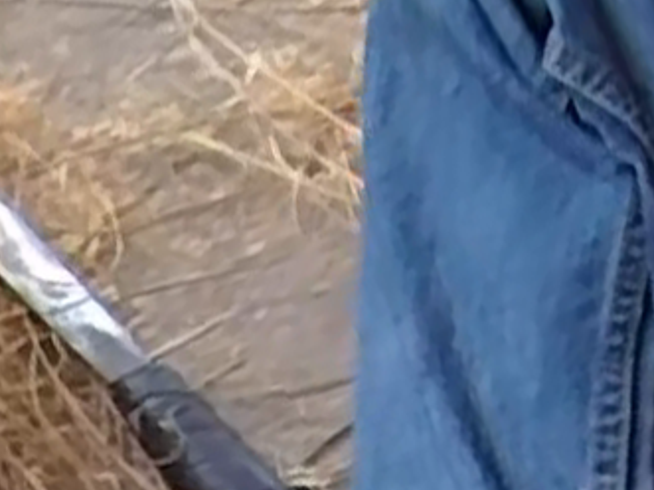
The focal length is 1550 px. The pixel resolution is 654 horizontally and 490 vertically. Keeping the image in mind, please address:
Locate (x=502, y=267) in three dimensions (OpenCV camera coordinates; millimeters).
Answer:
(59, 8, 536)

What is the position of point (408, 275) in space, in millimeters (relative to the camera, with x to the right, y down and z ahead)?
(28, 11, 554)

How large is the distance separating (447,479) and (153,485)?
9.42 inches

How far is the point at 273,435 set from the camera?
803 mm

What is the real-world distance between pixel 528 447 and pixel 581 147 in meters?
0.101

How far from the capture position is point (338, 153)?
0.956 metres

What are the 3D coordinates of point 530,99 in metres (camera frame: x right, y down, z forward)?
(0.068, -0.049, 0.534)

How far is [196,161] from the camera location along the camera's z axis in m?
0.948

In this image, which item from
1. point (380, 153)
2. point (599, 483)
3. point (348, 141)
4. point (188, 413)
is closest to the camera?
point (599, 483)

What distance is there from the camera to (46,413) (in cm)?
76.8

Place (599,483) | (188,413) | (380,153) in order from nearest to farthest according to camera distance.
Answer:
(599,483)
(380,153)
(188,413)

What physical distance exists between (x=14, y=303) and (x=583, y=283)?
39.3 cm

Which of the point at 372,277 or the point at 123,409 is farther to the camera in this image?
the point at 123,409

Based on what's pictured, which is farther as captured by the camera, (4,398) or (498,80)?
(4,398)

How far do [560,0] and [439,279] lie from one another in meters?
0.103

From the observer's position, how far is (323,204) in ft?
3.024

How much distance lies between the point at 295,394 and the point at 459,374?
0.297 metres

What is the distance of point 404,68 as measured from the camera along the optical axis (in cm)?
56.2

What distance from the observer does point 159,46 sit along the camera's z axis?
1.011 metres

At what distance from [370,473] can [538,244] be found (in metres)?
0.107

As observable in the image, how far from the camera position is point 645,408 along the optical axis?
0.516m

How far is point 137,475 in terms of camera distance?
28.93 inches

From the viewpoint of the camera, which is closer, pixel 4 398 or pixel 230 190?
pixel 4 398
